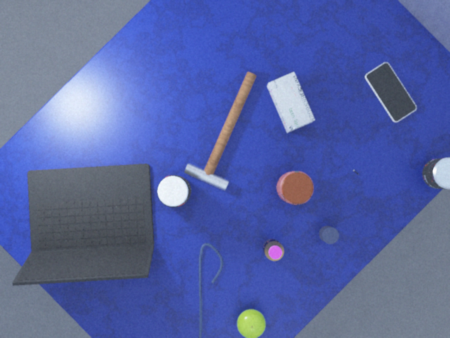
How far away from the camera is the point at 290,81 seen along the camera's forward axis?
6.046 feet

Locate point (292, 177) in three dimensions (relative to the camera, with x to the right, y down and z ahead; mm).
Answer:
(155, 19, 1772)

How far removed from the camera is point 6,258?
256.0 centimetres

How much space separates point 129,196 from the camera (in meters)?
1.897

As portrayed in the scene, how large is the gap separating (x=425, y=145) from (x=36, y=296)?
138.8 centimetres

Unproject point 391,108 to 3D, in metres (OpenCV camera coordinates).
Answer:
(0.413, -0.149, 1.904)

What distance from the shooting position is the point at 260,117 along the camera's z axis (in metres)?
1.913

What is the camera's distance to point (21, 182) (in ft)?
6.267

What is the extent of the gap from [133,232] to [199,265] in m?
0.183

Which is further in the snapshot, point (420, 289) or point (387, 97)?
point (420, 289)

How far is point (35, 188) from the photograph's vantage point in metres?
1.898

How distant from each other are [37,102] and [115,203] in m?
0.821

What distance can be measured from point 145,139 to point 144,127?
2.8cm

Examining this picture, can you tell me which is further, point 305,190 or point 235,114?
point 235,114

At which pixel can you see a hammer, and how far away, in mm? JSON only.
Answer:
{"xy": [223, 139], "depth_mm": 1886}

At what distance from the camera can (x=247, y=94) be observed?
74.63 inches

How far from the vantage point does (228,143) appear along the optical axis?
1.911 m

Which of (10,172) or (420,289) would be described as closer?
(10,172)

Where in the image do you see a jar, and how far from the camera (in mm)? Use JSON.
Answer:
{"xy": [295, 187], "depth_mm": 1771}
